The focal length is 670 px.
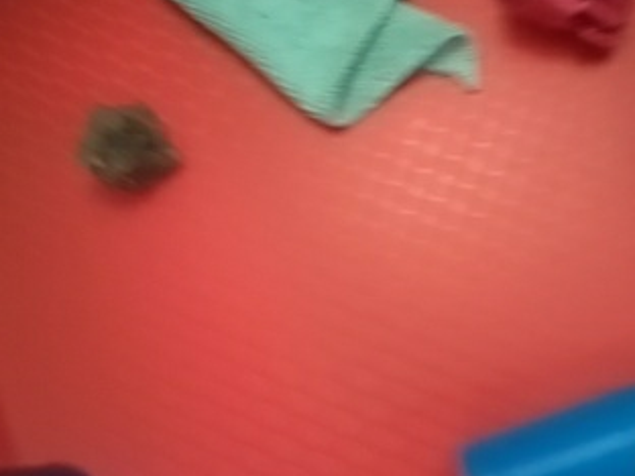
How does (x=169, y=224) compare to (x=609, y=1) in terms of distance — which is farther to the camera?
(x=169, y=224)

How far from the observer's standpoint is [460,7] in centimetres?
24.6

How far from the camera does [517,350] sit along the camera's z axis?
225mm

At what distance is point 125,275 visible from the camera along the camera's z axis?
25.5 centimetres

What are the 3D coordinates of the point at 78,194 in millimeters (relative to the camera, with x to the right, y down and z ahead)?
(-91, -17, 263)

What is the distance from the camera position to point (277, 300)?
0.798 ft

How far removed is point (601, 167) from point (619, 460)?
0.327 ft

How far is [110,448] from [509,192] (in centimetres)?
17.0

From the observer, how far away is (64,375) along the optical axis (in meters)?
0.25

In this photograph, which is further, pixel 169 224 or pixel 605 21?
pixel 169 224

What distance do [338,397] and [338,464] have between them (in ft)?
0.07

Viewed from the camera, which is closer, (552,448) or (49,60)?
(552,448)

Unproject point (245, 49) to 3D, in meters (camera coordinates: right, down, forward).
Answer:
(-0.027, -0.069, 0.251)

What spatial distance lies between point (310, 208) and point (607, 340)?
11.4 cm

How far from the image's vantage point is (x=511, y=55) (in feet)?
0.79

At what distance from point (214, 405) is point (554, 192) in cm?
14.2

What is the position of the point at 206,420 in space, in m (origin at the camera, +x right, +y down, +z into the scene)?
(-0.040, 0.065, 0.242)

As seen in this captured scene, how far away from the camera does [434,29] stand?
237 mm

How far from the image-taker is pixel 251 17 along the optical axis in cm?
25.1

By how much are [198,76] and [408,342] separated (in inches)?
5.03

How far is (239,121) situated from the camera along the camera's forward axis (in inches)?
10.05
